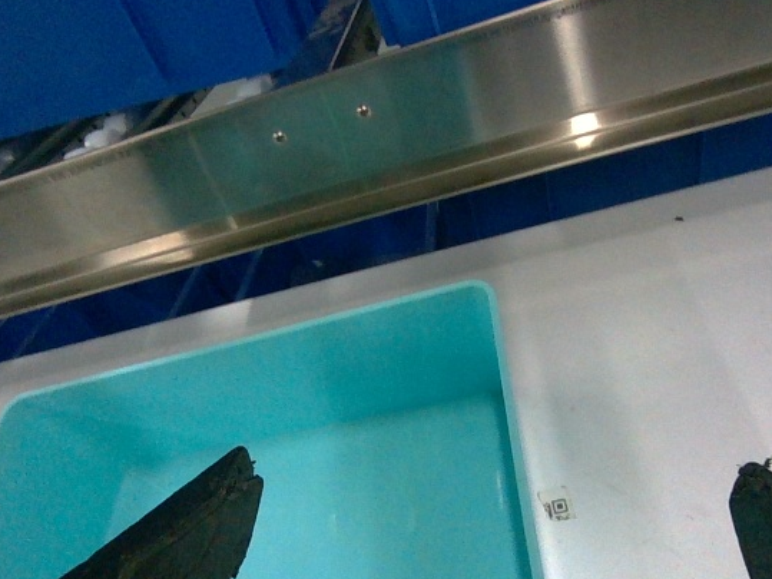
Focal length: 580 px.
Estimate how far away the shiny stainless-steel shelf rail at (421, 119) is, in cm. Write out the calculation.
True span ≈ 9.5 cm
Opposite edges: (403, 51), (442, 195)
Span in pixels = √((442 − 403)² + (195 − 51)²) = 149 px
Distance = focal length × true span / span in pixels = 580 × 9.5 / 149 = 37.0 cm
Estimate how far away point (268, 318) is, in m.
0.494
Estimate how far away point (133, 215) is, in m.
0.409
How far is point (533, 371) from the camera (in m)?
0.383
